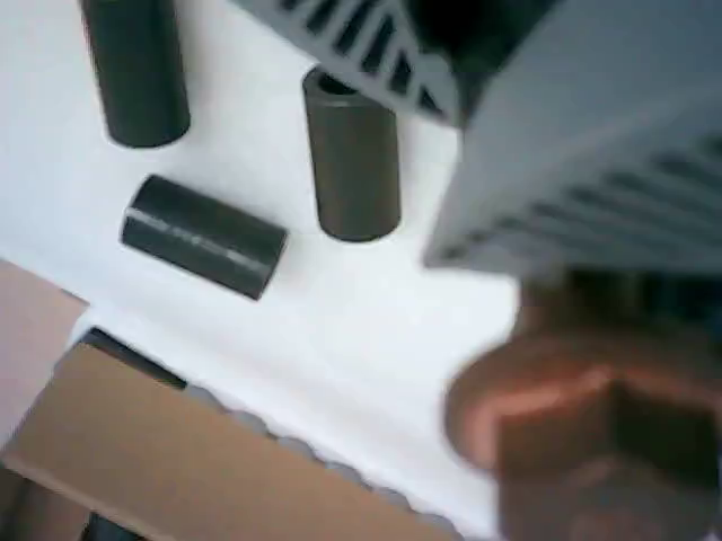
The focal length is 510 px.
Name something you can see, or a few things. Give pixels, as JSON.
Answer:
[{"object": "bolt", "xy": [587, 441]}, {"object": "cardboard box", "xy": [148, 452]}]

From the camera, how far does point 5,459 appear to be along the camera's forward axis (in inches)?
6.72
